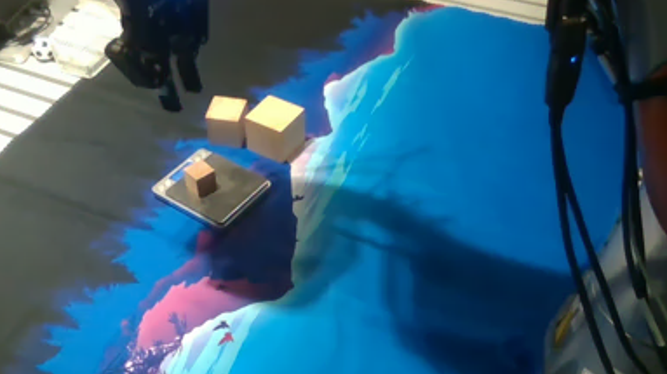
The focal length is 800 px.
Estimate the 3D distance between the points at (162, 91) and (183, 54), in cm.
5.0
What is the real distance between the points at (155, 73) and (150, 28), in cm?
4.7
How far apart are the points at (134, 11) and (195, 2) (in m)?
0.09
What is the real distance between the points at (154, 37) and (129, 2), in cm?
4.5
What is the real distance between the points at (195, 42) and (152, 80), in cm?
7.8
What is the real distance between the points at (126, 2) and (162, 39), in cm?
5.1
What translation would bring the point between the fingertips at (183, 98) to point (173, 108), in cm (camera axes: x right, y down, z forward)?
-0.9, 1.4, -1.7
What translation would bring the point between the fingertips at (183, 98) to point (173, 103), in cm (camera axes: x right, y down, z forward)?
-0.8, 1.0, -2.3
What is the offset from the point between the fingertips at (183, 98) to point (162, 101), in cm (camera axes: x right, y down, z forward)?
-1.8, 0.9, -2.7
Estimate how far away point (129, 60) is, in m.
0.75
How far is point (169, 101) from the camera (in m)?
0.82
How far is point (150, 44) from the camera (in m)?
0.77
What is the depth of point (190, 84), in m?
0.85
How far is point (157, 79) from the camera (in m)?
0.79
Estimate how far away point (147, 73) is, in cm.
77.2
